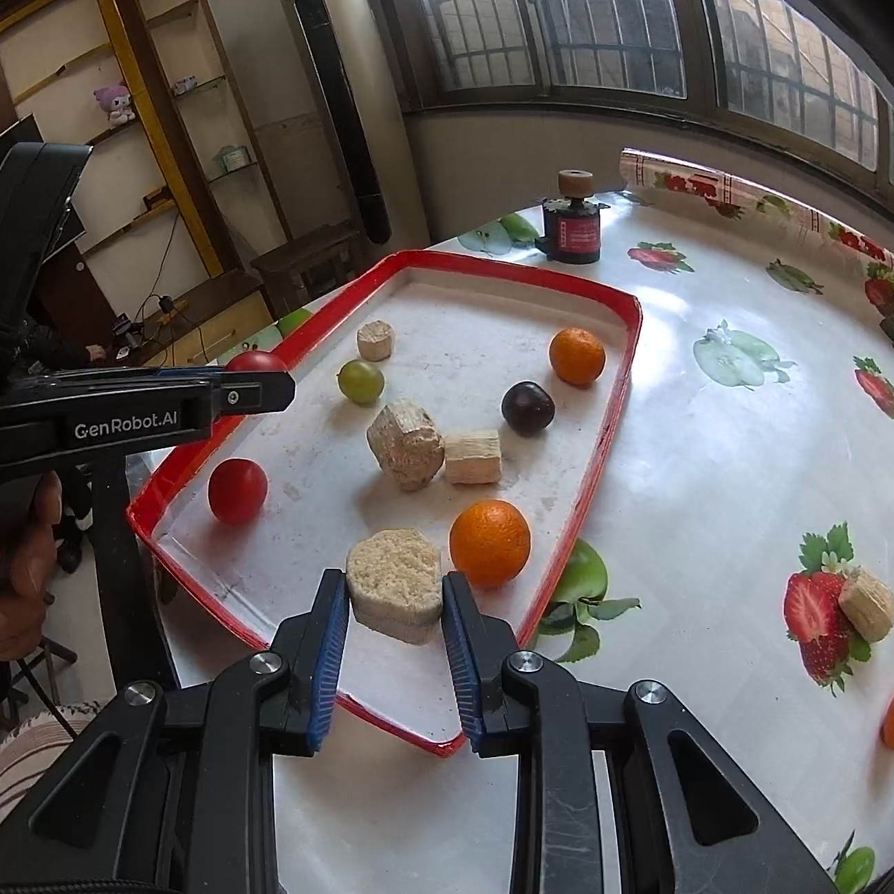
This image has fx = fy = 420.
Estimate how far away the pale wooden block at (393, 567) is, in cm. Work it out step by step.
Real span: about 3.3 cm
Edges: (393, 529), (393, 637)
Span in pixels = 637 - 529 = 108 px
Distance from the camera = focal length * real span / span in pixels = 420 * 3.3 / 108 = 12.8 cm
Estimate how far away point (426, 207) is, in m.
1.911
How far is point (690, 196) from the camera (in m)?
0.363
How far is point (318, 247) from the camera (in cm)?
138.1
